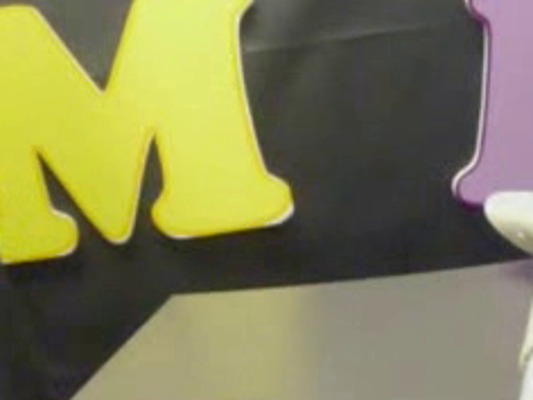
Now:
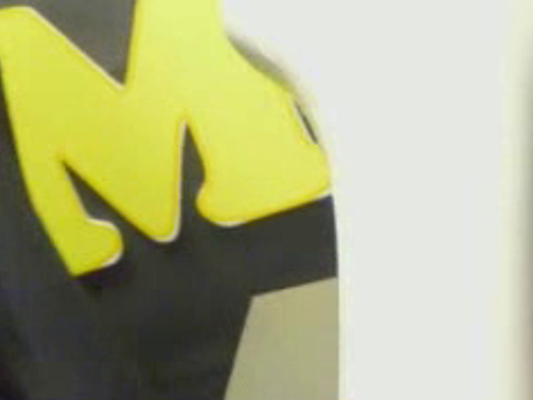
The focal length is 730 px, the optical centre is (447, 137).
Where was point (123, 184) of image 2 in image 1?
[88, 183]
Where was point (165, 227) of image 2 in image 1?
[120, 229]
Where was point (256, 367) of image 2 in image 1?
[147, 356]
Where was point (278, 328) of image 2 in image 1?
[187, 326]
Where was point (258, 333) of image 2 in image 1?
[162, 327]
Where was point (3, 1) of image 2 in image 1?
out of view
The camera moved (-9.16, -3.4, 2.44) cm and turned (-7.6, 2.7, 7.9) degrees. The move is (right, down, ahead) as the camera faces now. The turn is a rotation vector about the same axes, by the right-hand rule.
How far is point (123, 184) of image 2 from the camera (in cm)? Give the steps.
Same point in image 1: (88, 183)
Lens distortion: too large to triangulate
Depth ≈ 65.8 cm
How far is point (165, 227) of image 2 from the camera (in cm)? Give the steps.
Same point in image 1: (120, 229)
Lens distortion: too large to triangulate
Depth ≈ 68.4 cm
